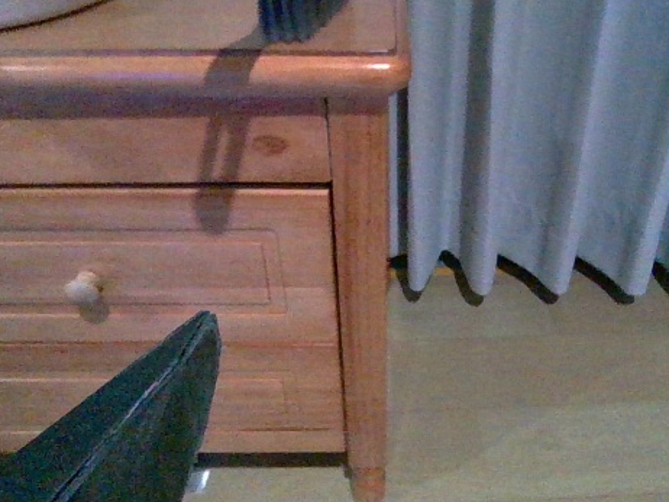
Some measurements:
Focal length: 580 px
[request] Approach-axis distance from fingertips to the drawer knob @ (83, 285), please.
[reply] 26.8 cm
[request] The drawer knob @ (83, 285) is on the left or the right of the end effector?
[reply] left
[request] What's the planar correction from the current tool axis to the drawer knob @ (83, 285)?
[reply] left: 25.1 cm and down: 20.0 cm
